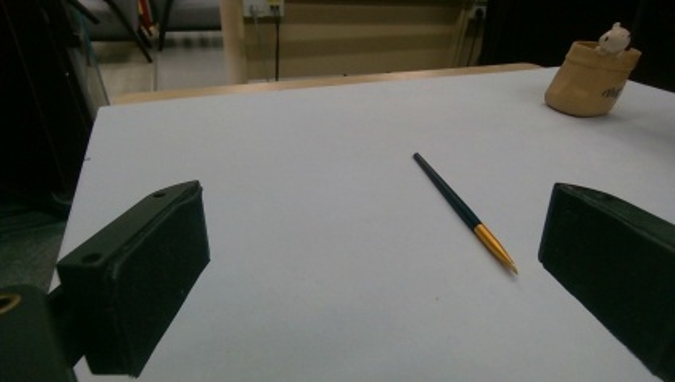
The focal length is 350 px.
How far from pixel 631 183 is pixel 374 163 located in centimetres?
22.9

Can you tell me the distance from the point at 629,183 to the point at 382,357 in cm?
29.2

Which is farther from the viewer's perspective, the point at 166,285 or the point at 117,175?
the point at 117,175

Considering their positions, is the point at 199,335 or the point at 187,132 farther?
the point at 187,132

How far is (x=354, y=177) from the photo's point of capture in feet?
0.939

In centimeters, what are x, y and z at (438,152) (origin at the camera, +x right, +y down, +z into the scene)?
(9.7, -3.8, 33.3)

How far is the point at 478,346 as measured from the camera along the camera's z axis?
0.167 m

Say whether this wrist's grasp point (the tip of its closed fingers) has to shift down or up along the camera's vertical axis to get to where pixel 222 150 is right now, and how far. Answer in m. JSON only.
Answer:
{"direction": "up", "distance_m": 0.039}

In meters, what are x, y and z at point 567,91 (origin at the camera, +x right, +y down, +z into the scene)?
(0.288, -0.125, 0.428)

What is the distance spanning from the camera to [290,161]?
302 millimetres

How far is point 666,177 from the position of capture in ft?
1.043

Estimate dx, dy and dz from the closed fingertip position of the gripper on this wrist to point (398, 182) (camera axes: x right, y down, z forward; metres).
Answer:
(0.040, -0.009, 0.172)

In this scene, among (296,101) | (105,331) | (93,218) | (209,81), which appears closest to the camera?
(105,331)

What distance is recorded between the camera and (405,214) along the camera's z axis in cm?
24.9

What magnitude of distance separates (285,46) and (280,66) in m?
0.089

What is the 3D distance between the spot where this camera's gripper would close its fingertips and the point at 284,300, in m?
0.098

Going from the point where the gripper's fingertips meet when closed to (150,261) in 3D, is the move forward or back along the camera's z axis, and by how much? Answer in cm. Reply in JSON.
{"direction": "back", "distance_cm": 4.3}

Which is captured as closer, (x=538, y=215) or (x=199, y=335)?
(x=199, y=335)

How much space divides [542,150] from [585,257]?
1.026 ft

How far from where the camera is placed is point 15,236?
1182 millimetres

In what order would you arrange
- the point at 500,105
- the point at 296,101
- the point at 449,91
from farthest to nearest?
1. the point at 449,91
2. the point at 500,105
3. the point at 296,101

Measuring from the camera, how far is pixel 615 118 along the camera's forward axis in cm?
43.8

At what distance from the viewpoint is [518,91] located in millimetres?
509

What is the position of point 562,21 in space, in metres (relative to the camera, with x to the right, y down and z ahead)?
(0.784, -0.590, 1.191)

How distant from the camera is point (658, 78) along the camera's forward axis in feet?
3.010

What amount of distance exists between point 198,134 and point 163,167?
0.206ft

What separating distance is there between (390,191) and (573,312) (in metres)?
0.138
